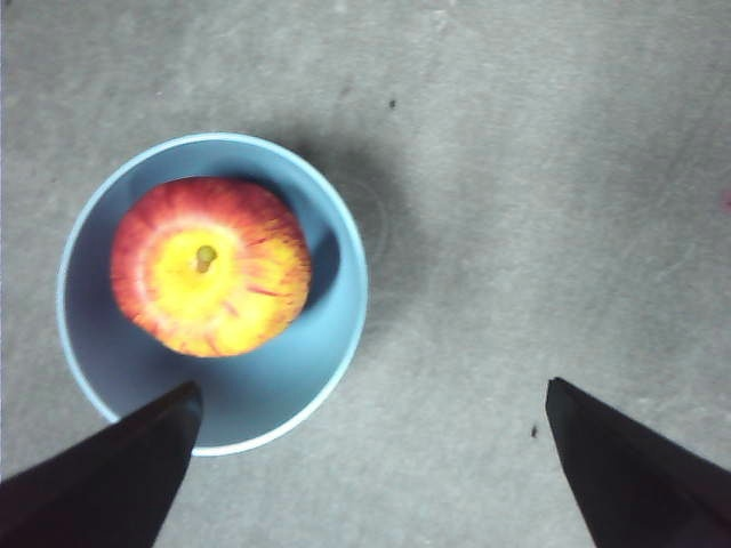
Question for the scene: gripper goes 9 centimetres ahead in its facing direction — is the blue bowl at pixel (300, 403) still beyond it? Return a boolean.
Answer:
False
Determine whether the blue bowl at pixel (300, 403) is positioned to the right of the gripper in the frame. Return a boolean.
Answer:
False
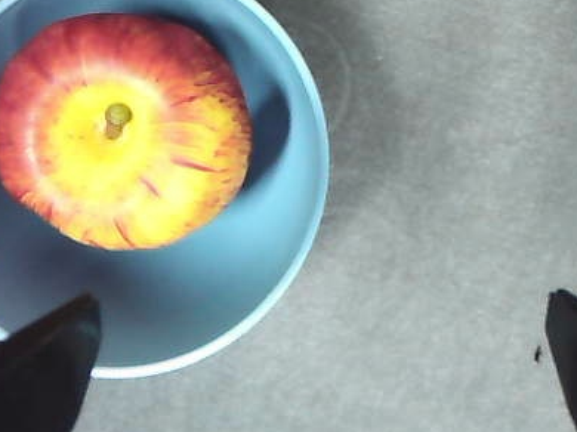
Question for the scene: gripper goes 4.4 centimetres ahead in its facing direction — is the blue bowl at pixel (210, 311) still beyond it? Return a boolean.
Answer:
True
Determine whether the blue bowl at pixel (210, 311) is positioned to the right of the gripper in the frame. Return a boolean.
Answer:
False
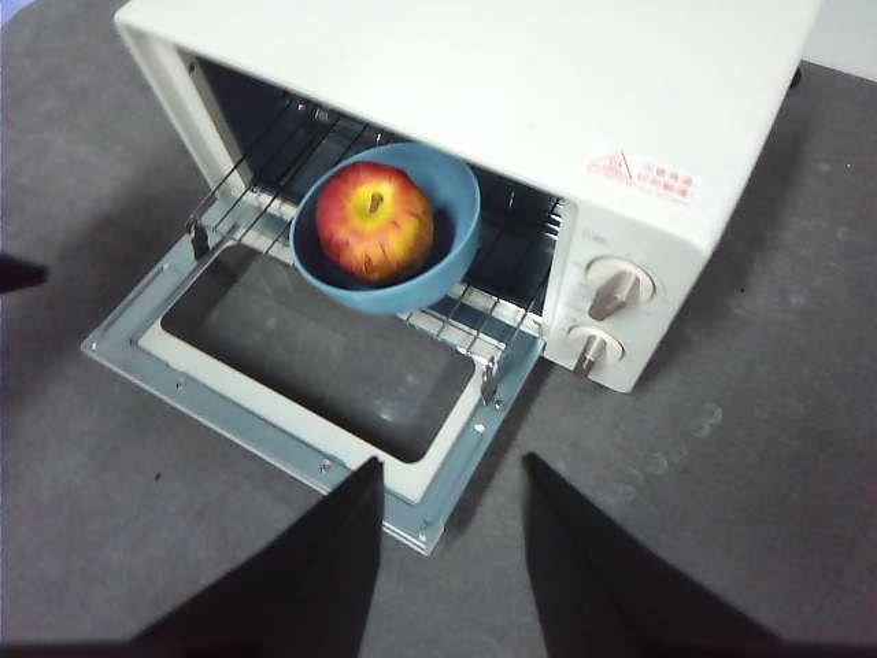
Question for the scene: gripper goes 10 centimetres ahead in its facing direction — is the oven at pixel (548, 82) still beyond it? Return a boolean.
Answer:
True
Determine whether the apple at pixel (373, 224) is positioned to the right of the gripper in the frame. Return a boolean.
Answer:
False
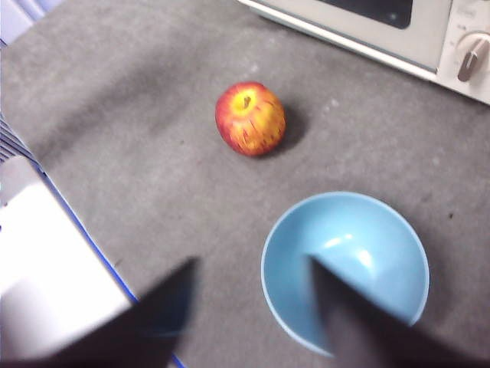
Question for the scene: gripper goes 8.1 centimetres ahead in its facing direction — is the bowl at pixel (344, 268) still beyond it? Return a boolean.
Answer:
True
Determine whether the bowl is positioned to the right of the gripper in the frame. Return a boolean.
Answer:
True
